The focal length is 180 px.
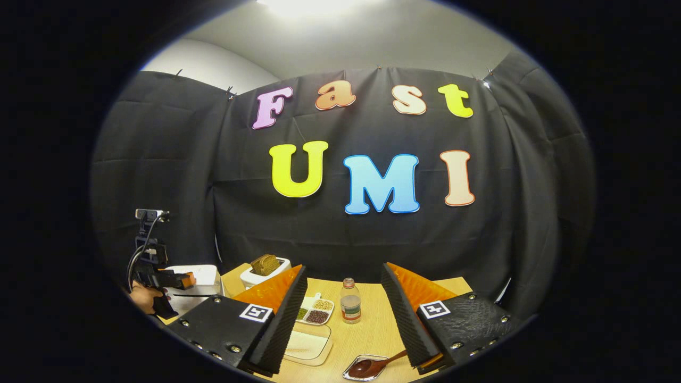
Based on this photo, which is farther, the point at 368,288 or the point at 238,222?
the point at 238,222

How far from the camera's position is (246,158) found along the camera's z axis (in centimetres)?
88.5

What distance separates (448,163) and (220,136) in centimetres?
143.8

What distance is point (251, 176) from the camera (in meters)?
0.875

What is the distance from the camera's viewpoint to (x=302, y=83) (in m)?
0.855

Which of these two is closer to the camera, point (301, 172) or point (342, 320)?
point (342, 320)

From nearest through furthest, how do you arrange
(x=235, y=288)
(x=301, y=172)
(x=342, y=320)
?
(x=342, y=320), (x=235, y=288), (x=301, y=172)

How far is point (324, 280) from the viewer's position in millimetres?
680

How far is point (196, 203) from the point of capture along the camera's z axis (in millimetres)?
856

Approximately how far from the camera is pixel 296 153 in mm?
839

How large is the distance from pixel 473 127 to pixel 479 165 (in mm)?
240

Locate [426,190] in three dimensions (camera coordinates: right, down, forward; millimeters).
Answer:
(376, -20, 698)

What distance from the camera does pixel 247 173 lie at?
881mm

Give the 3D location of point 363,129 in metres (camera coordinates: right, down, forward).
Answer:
(0.103, -0.360, 0.776)

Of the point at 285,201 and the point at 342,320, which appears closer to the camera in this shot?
the point at 342,320

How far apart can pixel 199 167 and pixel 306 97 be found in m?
0.893

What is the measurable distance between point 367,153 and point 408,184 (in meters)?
0.248

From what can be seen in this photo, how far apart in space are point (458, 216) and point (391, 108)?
2.248 ft

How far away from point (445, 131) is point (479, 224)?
53.9cm

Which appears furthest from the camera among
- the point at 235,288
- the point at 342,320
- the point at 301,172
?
the point at 301,172

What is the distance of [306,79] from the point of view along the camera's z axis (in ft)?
2.798

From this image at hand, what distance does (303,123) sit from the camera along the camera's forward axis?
0.843 meters

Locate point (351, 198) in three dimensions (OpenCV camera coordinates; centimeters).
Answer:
(4.3, 2.1, 77.3)
